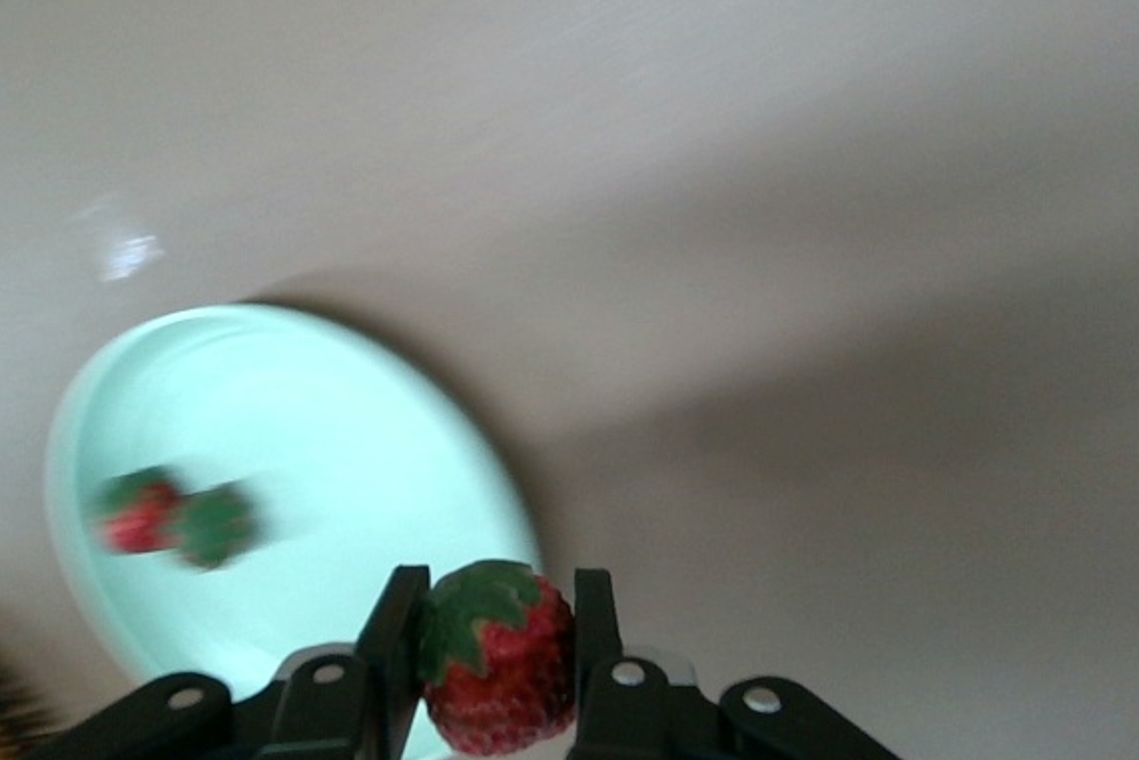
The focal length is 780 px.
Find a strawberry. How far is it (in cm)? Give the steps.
Pixel: (138, 501)
Endpoints: (100, 519), (181, 503)
Size in pixels = √((181 - 100)² + (519 - 503)²) = 83 px
Physical size ≈ 3.5 cm
Depth = focal length · physical size / size in pixels = 780 · 3.5 / 83 = 32.9 cm
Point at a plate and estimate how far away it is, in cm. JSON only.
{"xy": [370, 475], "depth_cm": 28.9}
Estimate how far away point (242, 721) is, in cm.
11.2
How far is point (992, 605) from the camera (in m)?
0.245
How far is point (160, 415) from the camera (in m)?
0.307
